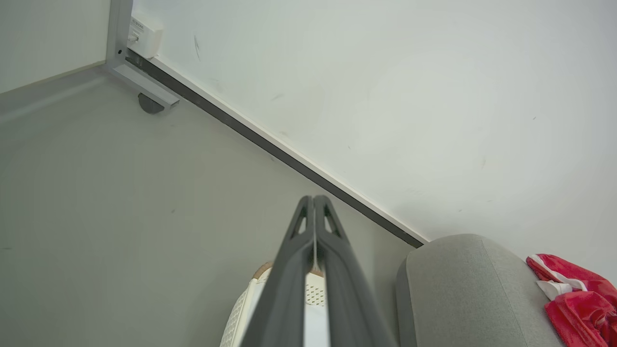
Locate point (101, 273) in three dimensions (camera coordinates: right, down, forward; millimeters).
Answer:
(-357, 154, 387)

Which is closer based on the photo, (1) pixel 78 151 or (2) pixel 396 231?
(1) pixel 78 151

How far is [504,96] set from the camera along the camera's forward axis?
609 mm

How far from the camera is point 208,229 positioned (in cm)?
54.8

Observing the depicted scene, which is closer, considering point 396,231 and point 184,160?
point 184,160

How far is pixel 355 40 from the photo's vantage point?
0.593m

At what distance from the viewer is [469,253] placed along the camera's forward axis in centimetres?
58.8

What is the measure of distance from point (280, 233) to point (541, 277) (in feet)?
2.264

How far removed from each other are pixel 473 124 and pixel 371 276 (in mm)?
555

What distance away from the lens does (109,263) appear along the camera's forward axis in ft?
1.320

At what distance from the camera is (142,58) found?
2.209ft

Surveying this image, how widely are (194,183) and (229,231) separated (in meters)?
0.156

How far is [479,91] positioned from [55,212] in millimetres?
982

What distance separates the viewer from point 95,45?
0.506 meters

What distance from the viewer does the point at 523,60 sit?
55.3 centimetres

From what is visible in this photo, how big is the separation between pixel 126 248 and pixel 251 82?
53.4 cm

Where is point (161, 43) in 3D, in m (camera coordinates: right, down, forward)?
(-0.437, -0.416, 0.672)

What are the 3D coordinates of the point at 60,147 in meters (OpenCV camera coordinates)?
(-0.520, -0.076, 0.465)

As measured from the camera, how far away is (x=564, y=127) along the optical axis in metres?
0.623

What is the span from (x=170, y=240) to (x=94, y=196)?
17.0 cm

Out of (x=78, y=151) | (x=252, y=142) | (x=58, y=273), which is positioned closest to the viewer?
(x=58, y=273)

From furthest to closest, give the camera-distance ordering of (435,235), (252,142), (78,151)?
(435,235) > (252,142) > (78,151)

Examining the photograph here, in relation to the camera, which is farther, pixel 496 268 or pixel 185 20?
pixel 185 20
